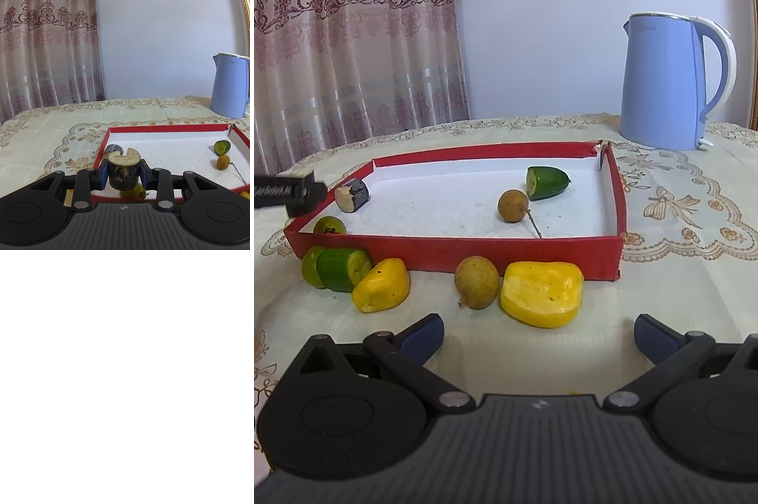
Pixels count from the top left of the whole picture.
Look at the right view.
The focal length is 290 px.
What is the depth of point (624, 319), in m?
0.158
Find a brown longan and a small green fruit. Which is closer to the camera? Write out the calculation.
Brown longan: at (512, 206), depth ≈ 23.5 cm
Small green fruit: at (330, 225), depth ≈ 20.9 cm
Depths: 20.9 < 23.5
Closer to the camera: small green fruit
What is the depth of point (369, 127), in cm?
88.3
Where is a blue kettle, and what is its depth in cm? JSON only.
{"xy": [664, 82], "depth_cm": 35.8}
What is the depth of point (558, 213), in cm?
25.2
